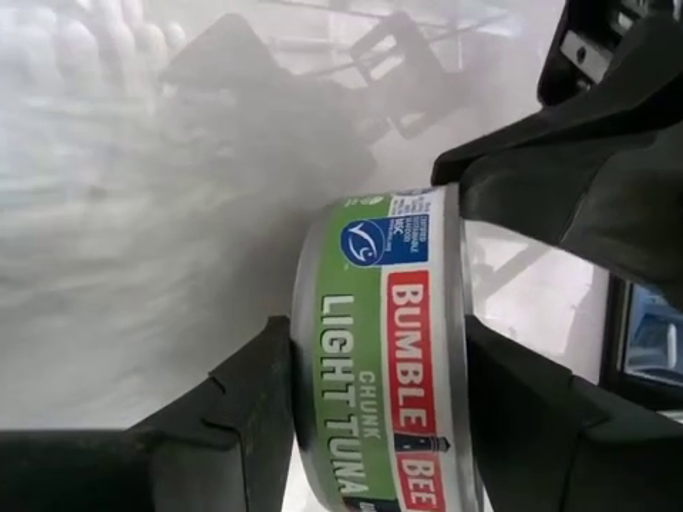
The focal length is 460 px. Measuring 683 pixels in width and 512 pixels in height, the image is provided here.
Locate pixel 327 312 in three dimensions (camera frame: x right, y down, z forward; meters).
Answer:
(-0.003, 0.011, 0.091)

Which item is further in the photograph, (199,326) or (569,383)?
(199,326)

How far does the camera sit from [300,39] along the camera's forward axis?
12.5cm

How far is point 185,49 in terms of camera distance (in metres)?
0.10

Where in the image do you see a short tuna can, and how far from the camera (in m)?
[390, 371], 0.086 m

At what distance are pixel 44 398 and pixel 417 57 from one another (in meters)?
0.16

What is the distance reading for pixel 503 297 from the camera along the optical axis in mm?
275

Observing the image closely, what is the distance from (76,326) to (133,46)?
57mm

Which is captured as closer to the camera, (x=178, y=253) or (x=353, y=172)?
(x=178, y=253)

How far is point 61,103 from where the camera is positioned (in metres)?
0.08

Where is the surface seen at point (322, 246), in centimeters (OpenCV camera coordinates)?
(-0.4, -0.2, 9.7)

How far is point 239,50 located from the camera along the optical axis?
0.363 ft

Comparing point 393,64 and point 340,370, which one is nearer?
point 340,370

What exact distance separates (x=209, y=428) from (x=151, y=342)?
0.169 ft

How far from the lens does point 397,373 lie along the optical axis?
0.282ft

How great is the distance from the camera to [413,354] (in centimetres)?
8.5

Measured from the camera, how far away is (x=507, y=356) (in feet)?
0.27

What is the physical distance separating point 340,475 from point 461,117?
16.1 cm
